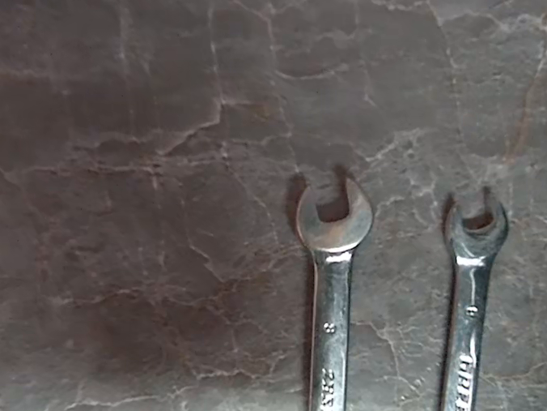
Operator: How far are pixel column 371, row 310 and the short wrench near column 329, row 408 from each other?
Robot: 2.7 centimetres.
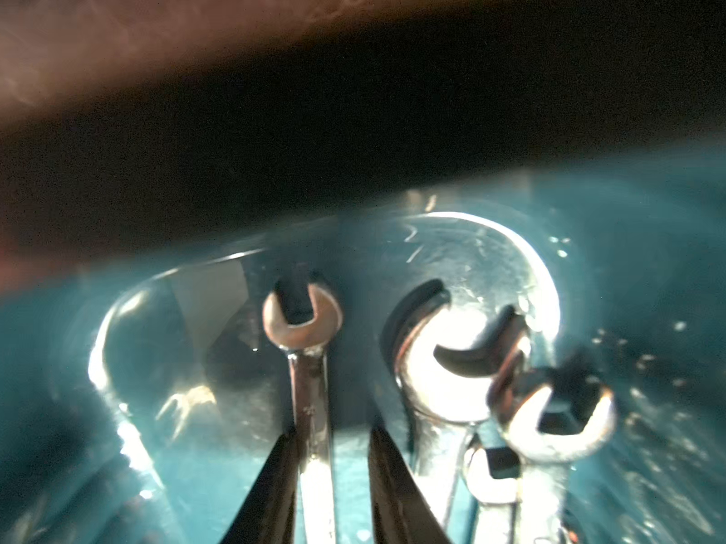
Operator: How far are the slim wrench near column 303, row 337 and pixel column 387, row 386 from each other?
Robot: 2.8 centimetres.
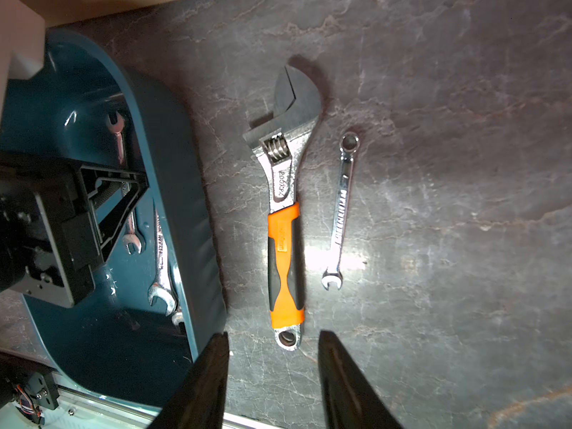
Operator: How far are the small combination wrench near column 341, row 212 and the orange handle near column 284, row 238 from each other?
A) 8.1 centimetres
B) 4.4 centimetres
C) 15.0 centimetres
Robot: B) 4.4 centimetres
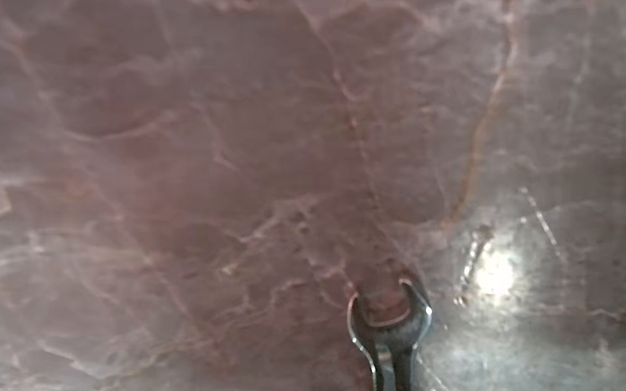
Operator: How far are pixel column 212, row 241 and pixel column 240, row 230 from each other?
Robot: 0.6 centimetres.
